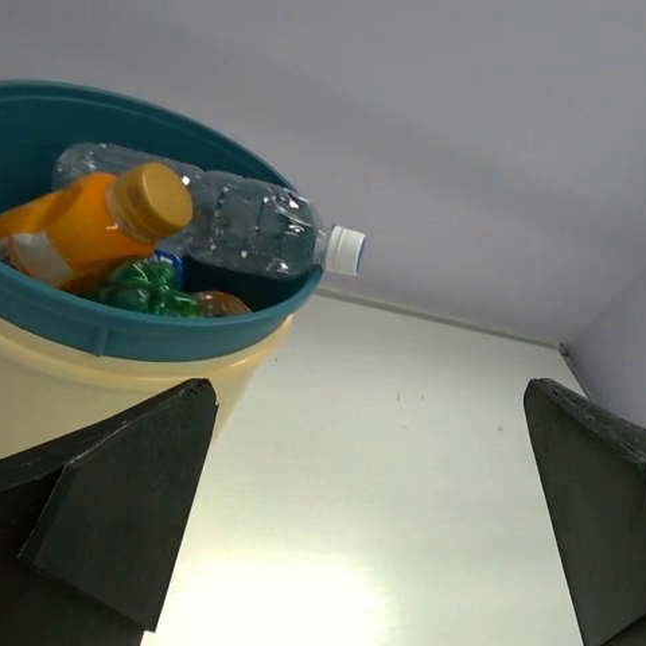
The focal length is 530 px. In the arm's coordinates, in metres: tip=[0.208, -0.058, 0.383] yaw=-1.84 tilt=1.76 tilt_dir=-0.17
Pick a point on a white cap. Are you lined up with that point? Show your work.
White cap: at (345, 252)
Going straight down, the gripper lands: below the image
Error right in the image ≈ 0.011 m
Error up in the image ≈ 0.185 m
Image right, in the arm's axes = (cos(yaw), sin(yaw)) = (cos(-1.84), sin(-1.84)) = (-0.266, -0.964)
Image up, in the arm's axes = (-sin(yaw), cos(yaw)) = (0.964, -0.266)
Move = error right * image right + error up * image up = 0.011 * (-0.266, -0.964) + 0.185 * (0.964, -0.266) = (0.175, -0.060) m
New position = tip + move = (0.208, -0.058) + (0.175, -0.060) = (0.383, -0.118) m
Distance to move = sqrt(0.175^2 + (-0.060)^2) = 0.185 m
Lined up (within 0.02 m)? 0.185 >= 0.02, so no
